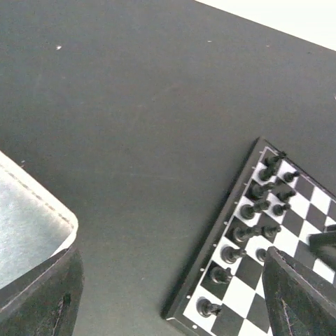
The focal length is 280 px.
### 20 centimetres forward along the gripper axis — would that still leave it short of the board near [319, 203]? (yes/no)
Yes.

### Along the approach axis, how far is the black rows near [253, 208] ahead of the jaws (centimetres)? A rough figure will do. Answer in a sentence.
The approach depth from the fingertips to the black rows near [253, 208] is about 20 centimetres.

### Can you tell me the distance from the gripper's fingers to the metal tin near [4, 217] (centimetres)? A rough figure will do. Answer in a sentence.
The metal tin near [4, 217] lies roughly 23 centimetres from the fingertips.

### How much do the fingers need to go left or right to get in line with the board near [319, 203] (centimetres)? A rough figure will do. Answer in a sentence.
The left-right offset of the board near [319, 203] with respect to the end effector is 21 centimetres right.

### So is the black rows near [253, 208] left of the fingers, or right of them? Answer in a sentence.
With the gripper as reference, the black rows near [253, 208] sit to the right.

